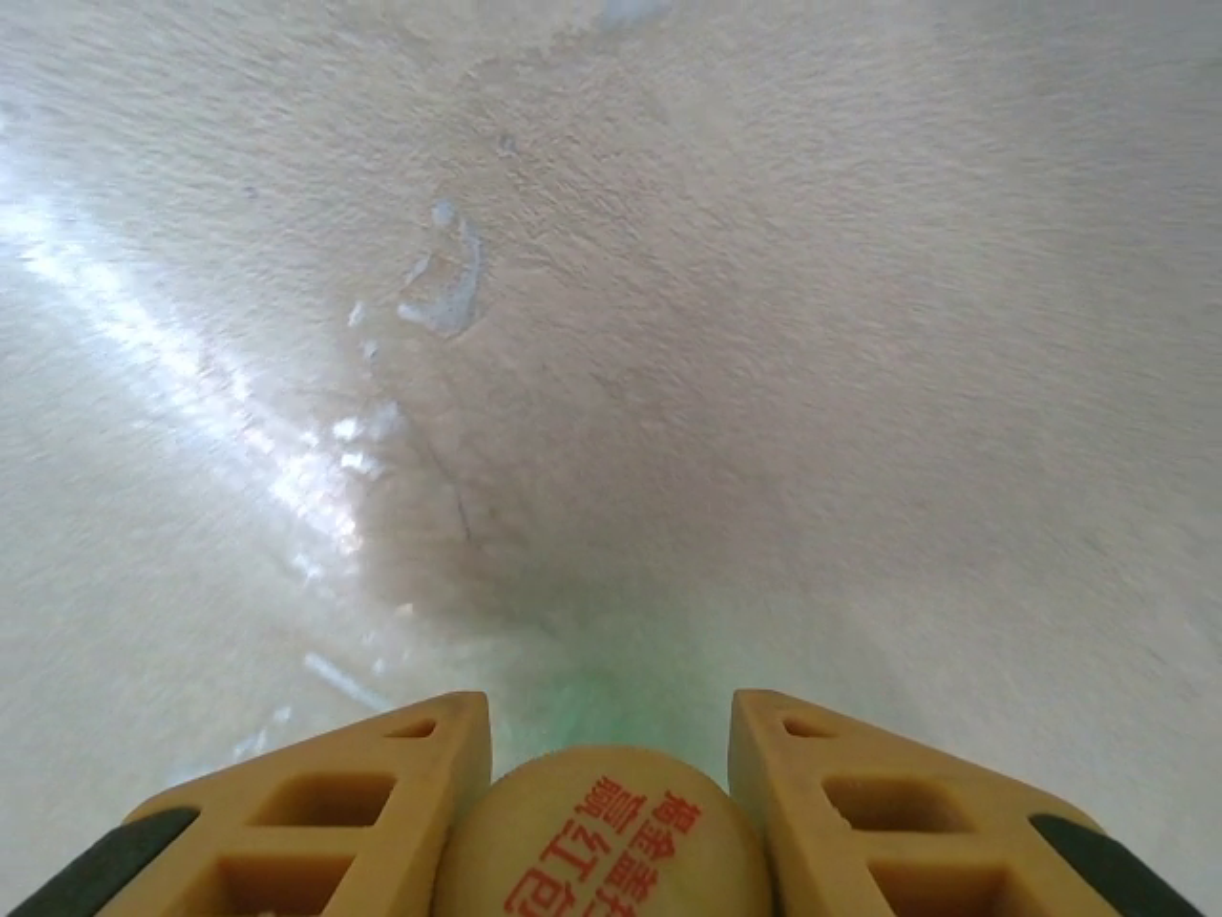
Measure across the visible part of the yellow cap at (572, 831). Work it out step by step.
Actual size ≈ 2.7 cm
Edge pixels: (455, 831), (751, 831)
Size in the image = 751 - 455 = 296 px
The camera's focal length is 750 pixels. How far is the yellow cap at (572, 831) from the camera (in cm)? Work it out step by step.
Depth = focal length · actual size / size in the image = 750 · 2.7 / 296 = 6.8 cm
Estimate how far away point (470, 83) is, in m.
0.078
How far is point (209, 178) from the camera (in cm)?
7.9
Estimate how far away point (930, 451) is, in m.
0.102
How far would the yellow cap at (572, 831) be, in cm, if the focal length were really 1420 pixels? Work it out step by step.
Depth = focal length · actual size / size in the image = 1420 · 2.7 / 296 = 13.0 cm
